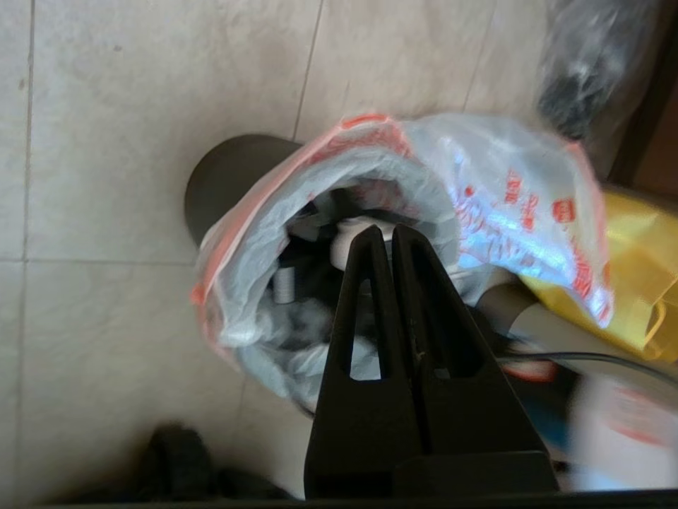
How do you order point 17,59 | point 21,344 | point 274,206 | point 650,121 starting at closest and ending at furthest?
point 274,206, point 17,59, point 21,344, point 650,121

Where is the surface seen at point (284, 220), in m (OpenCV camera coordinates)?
(-0.043, -0.026, 0.360)

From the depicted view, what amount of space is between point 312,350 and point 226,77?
35.5 cm

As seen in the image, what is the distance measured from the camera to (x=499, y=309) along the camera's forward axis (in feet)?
3.034

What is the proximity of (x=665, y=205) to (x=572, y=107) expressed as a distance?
23.7 centimetres

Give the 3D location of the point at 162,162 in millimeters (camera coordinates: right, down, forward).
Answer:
(-220, -113, 574)

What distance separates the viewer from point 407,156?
40.3 cm

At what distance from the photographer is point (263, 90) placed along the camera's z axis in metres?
0.602

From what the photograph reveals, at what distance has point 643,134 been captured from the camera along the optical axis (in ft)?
2.946

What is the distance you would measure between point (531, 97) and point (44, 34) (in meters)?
0.745

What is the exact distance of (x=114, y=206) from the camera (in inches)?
22.26

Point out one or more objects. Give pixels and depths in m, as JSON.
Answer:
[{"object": "bin", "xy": [227, 176], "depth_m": 0.551}]

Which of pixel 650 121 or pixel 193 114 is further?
pixel 650 121

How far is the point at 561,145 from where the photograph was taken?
70.5 cm

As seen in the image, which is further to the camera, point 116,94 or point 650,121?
point 650,121

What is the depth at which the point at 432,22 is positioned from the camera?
68.6 cm

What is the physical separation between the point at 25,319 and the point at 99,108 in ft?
0.886

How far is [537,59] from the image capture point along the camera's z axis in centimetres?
80.9
